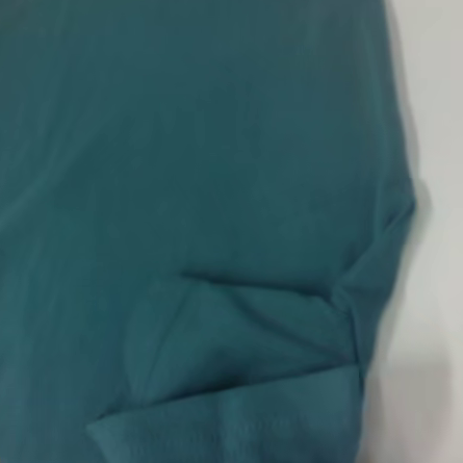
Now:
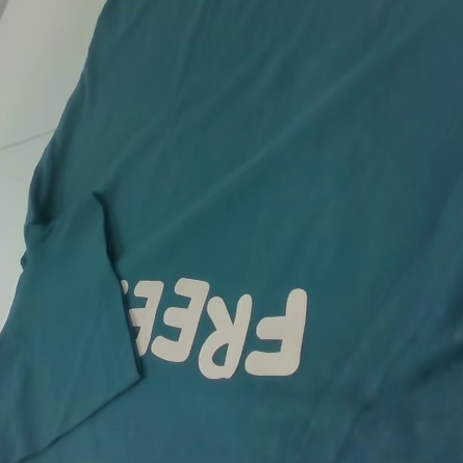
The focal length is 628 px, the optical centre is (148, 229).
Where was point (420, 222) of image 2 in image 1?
[111, 361]
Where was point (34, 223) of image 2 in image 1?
out of view
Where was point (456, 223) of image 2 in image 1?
[145, 360]
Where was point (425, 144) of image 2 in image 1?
[108, 270]
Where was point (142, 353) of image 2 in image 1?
out of view
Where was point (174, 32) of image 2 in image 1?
out of view
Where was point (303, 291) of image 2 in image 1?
out of view
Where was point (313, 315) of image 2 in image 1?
out of view
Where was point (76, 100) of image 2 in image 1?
out of view
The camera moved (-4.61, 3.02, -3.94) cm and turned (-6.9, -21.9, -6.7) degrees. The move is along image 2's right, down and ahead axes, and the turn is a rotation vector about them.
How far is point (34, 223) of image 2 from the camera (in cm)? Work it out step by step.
Same point in image 1: out of view, so can't triangulate
Estimated depth ≈ 57.6 cm
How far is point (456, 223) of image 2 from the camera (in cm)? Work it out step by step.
Same point in image 1: (145, 360)
Lens distortion: small
Without the rotation = (145, 360) rotated by (6.9, 21.9, 6.7) degrees = (382, 302)
Parallax in y = 302 - 223 = 79 px
Pixels from centre = 302 - 229 = 73 px
Depth = (focal length * move down - pixels from centre * move ahead) / parallax = (628 * 3.02 - 73 * (-3.94)) / 79 = (1896.56 - (-287.62)) / 79 = 2184.18 / 79 = 27.6 cm
